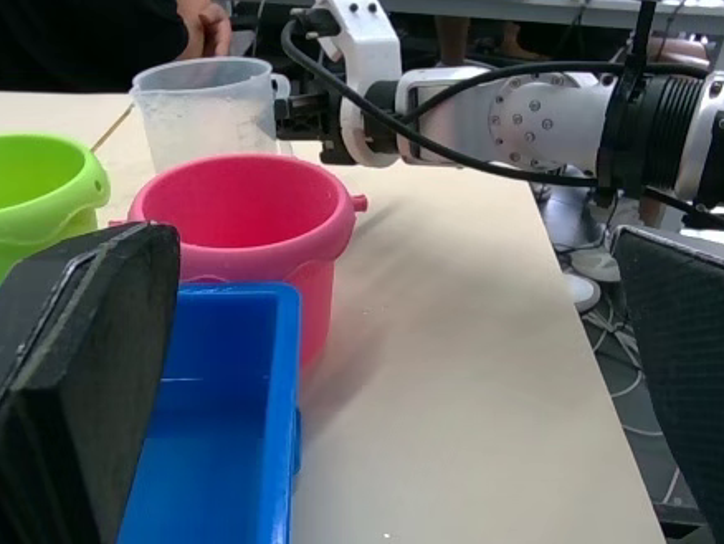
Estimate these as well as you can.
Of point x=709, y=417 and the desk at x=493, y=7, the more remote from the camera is the desk at x=493, y=7.
